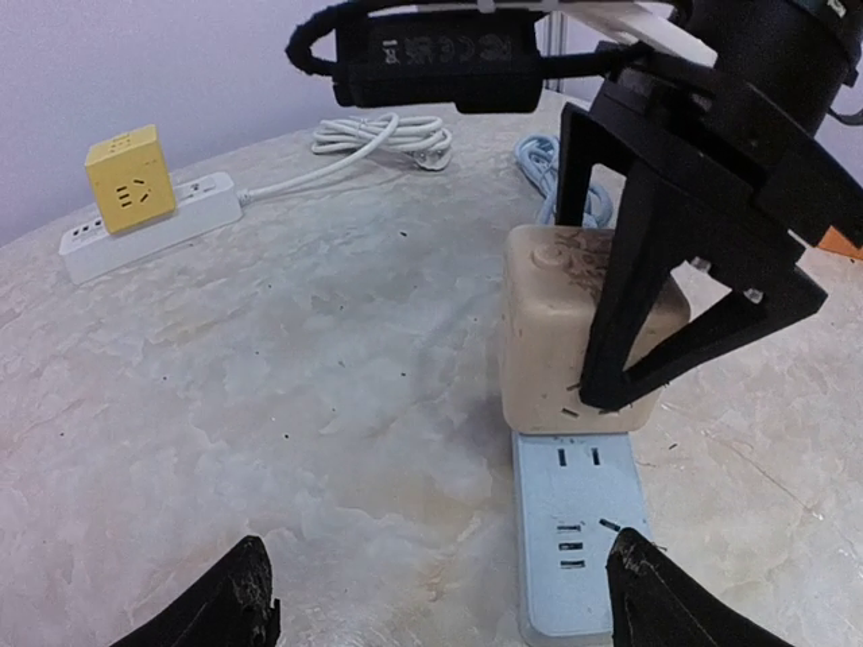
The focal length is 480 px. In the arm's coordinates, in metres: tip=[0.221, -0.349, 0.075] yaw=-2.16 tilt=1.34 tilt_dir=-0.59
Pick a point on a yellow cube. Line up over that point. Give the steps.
Yellow cube: pixel (127, 169)
Spot straight below the gripper: (439, 633)
Offset right in the image ~ -0.218 m
Offset up in the image ~ 0.247 m
Image right, in the arm's axes = (cos(yaw), sin(yaw)) = (cos(-2.16), sin(-2.16)) = (-0.556, -0.831)
Image up, in the arm's axes = (-sin(yaw), cos(yaw)) = (0.831, -0.556)
Move = offset right * image right + offset up * image up = -0.218 * (-0.556, -0.831) + 0.247 * (0.831, -0.556) = (0.326, 0.044) m
New position = tip + move = (0.221, -0.349) + (0.326, 0.044) = (0.547, -0.305) m
Length of the move = sqrt(0.326**2 + 0.044**2) = 0.329 m
Lined up before the move (within 0.02 m)? 0.329 >= 0.02, so no
